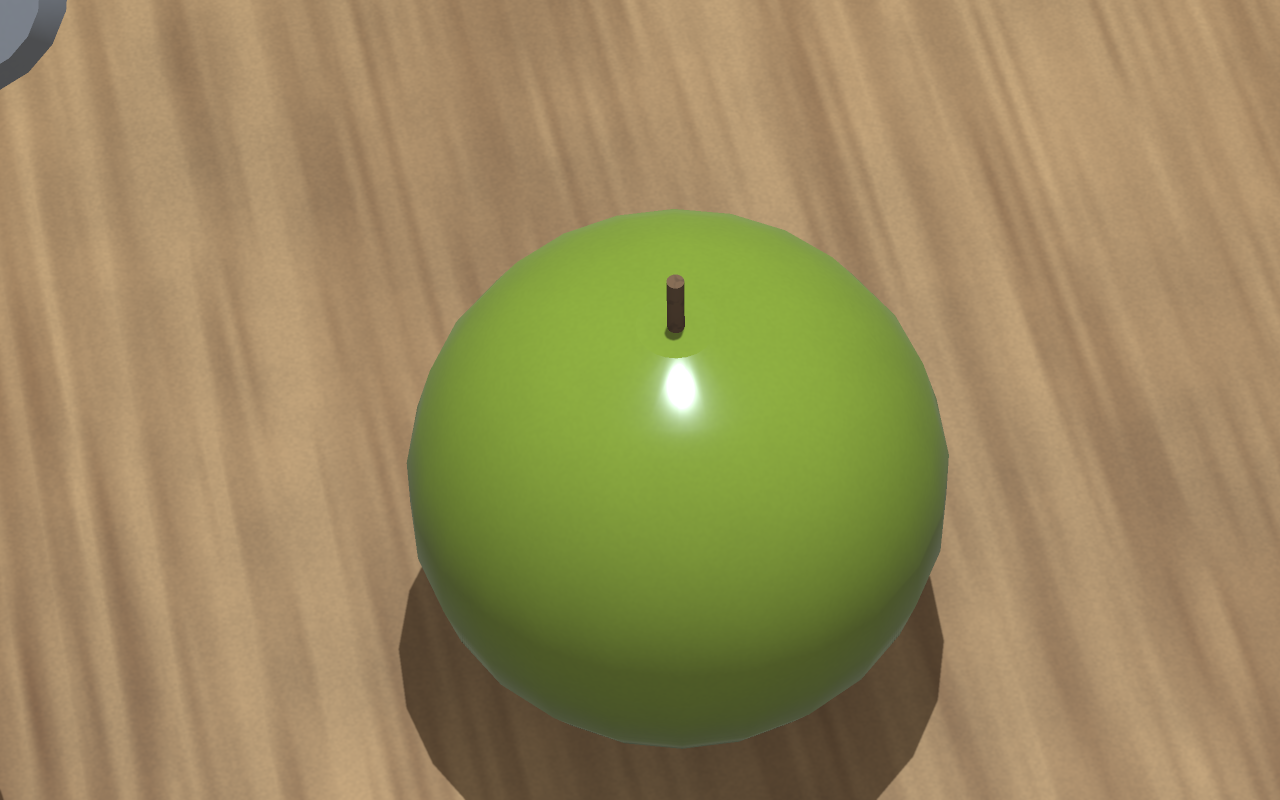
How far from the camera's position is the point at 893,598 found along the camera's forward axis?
68.8 cm

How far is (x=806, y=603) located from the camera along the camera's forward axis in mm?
675

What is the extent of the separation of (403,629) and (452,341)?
0.058 metres

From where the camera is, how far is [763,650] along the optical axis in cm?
67.8

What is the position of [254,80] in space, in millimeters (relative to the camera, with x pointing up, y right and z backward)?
(53, -64, -802)

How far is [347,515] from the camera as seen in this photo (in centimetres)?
74.9

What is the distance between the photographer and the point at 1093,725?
2.373ft

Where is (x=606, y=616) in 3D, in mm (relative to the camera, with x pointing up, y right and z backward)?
(-30, -5, -673)

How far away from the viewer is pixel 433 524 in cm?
69.1

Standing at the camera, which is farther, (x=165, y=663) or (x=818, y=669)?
(x=165, y=663)

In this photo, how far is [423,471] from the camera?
2.271 feet

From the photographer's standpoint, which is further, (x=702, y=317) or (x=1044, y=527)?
(x=1044, y=527)

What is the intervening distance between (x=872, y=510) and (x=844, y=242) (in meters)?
0.109

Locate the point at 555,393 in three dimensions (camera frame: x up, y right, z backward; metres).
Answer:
(0.001, -0.012, -0.675)

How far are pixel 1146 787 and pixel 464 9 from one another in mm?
188

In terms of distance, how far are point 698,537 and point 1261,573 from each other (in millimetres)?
113

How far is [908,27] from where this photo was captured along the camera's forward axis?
2.649 feet

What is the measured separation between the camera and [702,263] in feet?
2.251

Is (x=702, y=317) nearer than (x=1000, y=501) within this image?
Yes

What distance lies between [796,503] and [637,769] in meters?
0.067

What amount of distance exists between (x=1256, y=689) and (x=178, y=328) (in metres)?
0.182
